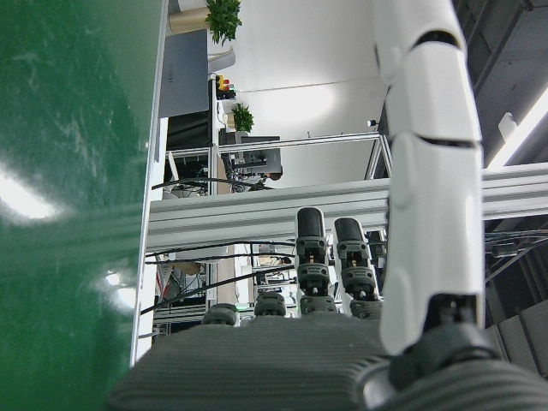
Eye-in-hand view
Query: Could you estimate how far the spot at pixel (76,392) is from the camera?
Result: ~208mm
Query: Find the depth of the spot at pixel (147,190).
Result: ~365mm
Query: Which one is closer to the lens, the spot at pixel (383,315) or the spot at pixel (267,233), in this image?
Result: the spot at pixel (383,315)
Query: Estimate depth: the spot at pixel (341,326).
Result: ~97mm
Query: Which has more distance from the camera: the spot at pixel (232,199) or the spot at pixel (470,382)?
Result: the spot at pixel (232,199)
